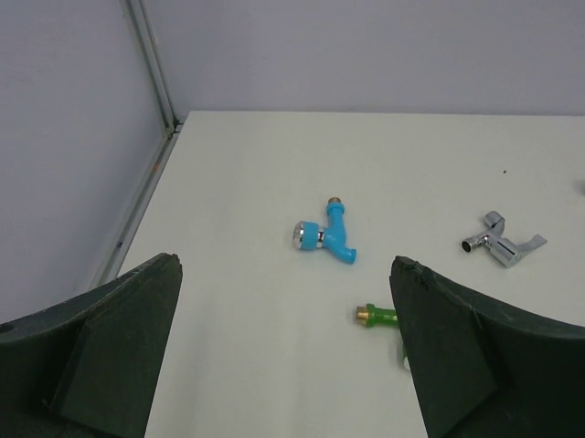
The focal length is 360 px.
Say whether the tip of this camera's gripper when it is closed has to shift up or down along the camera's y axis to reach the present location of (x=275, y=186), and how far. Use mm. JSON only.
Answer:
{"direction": "up", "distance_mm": 73}

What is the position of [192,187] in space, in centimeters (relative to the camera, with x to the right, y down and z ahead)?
(-16.3, -5.4, 57.7)

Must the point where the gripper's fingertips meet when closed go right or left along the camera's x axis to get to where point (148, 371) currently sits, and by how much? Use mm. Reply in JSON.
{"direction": "left", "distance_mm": 44}

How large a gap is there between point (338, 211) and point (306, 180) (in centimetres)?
10.0

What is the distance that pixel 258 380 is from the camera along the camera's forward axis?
1.240ft

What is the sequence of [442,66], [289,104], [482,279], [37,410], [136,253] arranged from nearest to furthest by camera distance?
[37,410]
[482,279]
[136,253]
[442,66]
[289,104]

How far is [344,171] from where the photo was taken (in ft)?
1.96

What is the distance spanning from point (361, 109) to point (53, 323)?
711mm

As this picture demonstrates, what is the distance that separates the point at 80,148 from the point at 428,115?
60.7 centimetres

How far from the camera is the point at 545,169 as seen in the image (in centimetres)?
59.3

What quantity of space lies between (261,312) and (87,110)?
1.207 ft

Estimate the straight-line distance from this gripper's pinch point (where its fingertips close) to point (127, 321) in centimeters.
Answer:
6.6

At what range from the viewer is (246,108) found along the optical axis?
0.73 m

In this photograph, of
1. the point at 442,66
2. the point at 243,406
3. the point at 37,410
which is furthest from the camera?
the point at 442,66

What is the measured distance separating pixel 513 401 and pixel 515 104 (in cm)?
77.9

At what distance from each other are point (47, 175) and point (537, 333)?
499mm

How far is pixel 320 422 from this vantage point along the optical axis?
35.0 cm

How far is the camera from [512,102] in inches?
27.15

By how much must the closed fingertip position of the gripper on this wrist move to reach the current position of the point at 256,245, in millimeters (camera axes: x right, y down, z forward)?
(-48, 15, 348)

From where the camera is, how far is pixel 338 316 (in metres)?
0.42

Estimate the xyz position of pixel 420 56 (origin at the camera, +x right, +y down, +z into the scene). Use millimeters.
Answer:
(226, -293, 632)

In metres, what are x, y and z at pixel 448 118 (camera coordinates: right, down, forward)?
(0.303, -0.202, 0.698)

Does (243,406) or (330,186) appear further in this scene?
(330,186)

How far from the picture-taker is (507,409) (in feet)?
0.24

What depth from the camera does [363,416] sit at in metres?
0.35

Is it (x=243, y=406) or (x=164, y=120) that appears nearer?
(x=243, y=406)

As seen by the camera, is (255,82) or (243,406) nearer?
(243,406)
